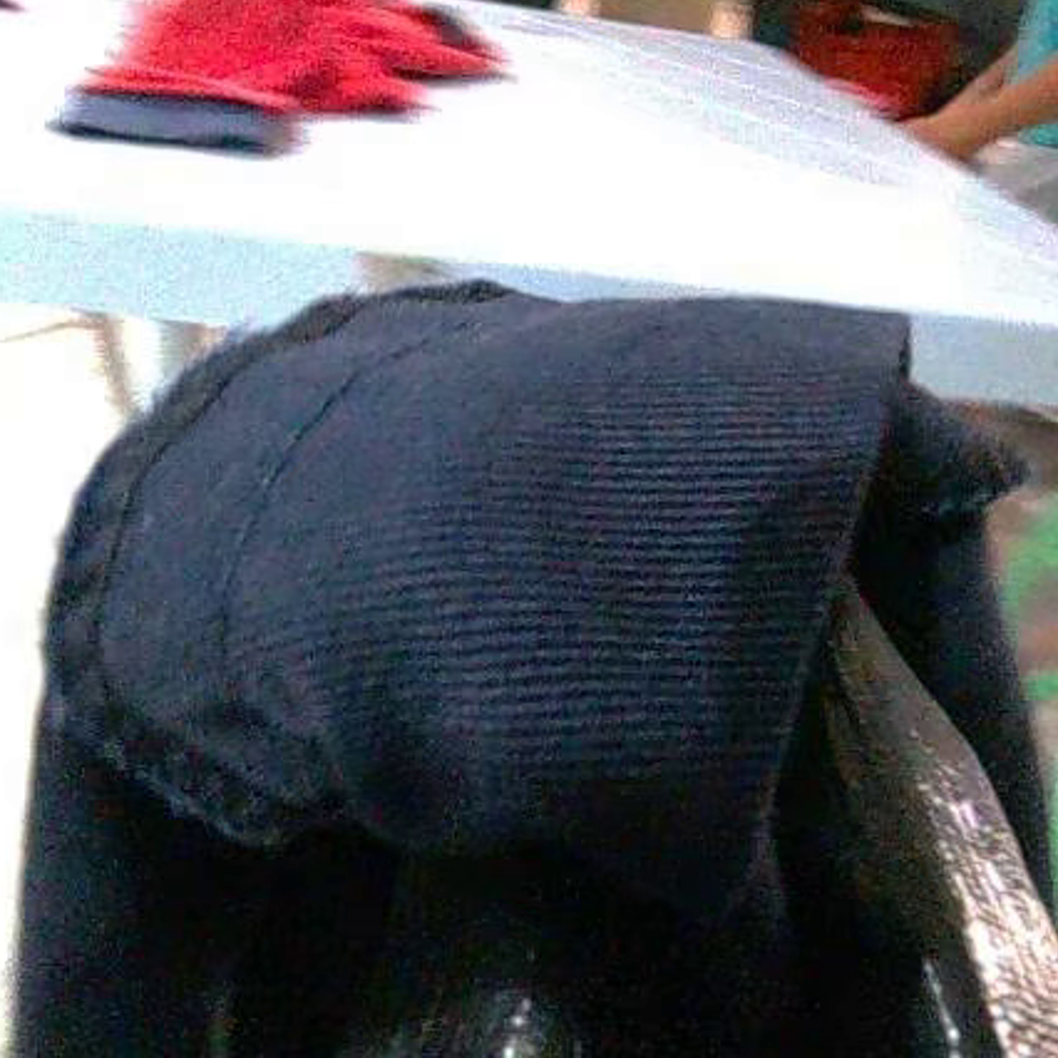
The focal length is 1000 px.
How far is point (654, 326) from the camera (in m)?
0.07
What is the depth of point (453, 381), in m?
0.07
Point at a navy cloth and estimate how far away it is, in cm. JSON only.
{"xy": [450, 572], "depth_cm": 5.7}
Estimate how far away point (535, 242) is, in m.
0.38
